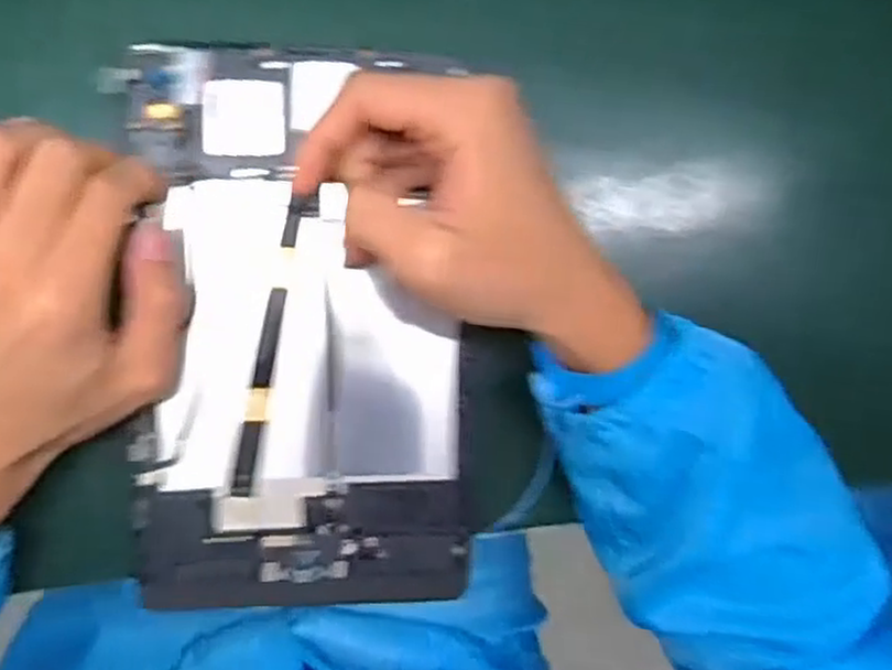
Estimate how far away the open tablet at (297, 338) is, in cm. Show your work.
Edge pixels: (294, 49), (301, 606)
Real size ≈ 25.3 cm
Size in pixels = sqrt((301 - 294)^2 + (606 - 49)^2) = 557 px
Focal length ≈ 840 px
Depth = focal length * real size / size in pixels = 840 * 25.3 / 557 = 38.2 cm
